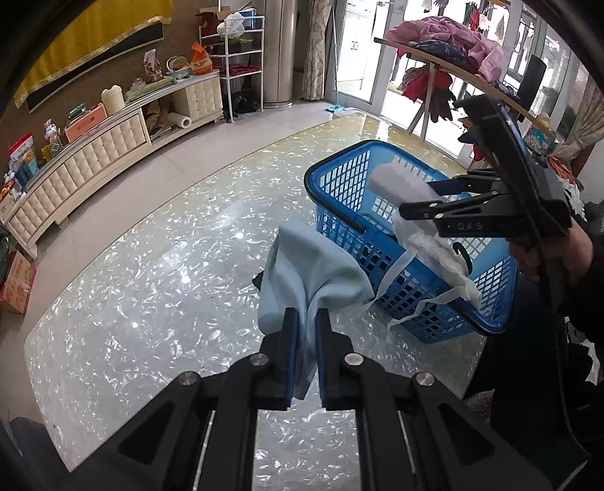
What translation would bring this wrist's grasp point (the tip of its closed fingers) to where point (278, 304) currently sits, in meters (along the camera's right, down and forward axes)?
(-0.014, -0.008, -0.009)

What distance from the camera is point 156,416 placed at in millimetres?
46

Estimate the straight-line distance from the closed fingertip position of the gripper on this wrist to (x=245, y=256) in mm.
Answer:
214

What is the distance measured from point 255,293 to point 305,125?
152.2cm

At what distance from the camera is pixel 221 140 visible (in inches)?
50.51

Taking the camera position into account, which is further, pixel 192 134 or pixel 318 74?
pixel 318 74

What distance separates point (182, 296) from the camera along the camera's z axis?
280mm

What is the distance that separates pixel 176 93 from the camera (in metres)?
1.12

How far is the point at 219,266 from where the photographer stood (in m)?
0.31

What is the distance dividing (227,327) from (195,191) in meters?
0.27

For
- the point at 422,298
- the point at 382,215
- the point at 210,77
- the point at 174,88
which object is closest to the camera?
the point at 422,298

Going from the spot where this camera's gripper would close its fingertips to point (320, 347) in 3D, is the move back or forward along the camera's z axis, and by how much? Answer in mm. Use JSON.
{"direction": "back", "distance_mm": 43}

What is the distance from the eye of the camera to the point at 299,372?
0.10 metres

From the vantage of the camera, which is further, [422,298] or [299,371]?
[422,298]

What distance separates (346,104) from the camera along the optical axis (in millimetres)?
1785

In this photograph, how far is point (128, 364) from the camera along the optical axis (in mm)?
214

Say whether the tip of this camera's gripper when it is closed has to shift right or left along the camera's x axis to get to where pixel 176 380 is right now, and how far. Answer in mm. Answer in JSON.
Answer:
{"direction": "left", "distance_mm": 44}

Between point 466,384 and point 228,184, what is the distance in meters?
0.53

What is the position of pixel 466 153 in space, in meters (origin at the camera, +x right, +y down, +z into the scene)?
(1.276, -0.792, 1.387)

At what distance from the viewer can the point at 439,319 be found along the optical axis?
20.9cm

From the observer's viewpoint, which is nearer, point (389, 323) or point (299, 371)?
point (299, 371)

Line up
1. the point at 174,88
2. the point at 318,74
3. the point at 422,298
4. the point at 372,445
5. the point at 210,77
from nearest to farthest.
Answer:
the point at 372,445, the point at 422,298, the point at 174,88, the point at 210,77, the point at 318,74

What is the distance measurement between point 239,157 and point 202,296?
110.4cm

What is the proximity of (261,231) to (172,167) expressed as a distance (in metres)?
1.12

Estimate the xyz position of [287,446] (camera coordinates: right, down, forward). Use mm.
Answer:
(-20, 214, 190)

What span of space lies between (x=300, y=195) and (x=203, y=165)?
38.58 inches

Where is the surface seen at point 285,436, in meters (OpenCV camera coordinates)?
(-0.022, 0.202, 0.198)
